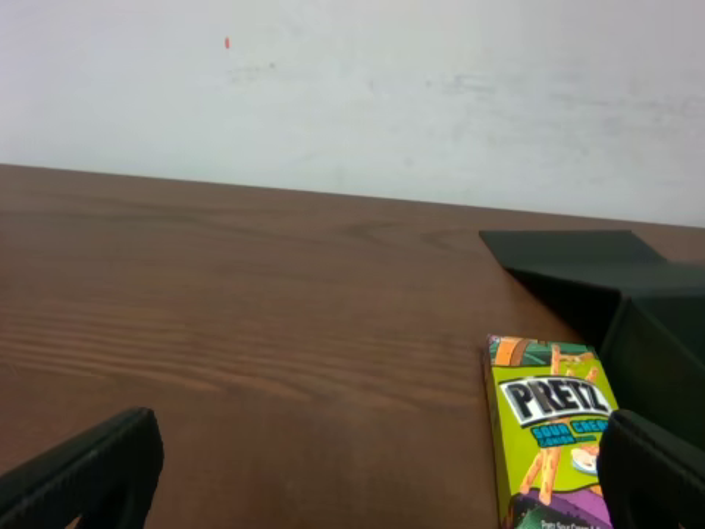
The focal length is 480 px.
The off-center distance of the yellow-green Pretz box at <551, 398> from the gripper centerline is 11cm right.
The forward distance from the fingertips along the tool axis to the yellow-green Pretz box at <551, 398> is 15cm.
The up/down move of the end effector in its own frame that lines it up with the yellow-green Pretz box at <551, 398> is 13cm down.
